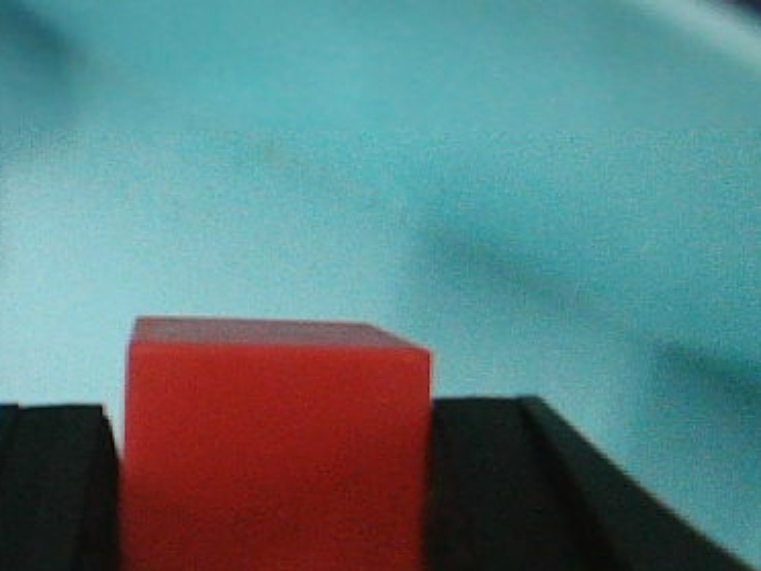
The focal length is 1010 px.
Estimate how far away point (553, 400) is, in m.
0.227
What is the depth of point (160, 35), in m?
0.205
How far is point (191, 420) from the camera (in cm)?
10.0
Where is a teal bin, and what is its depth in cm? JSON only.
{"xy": [266, 60], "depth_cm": 19.4}
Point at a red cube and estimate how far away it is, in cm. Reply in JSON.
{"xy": [275, 434], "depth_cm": 10.1}
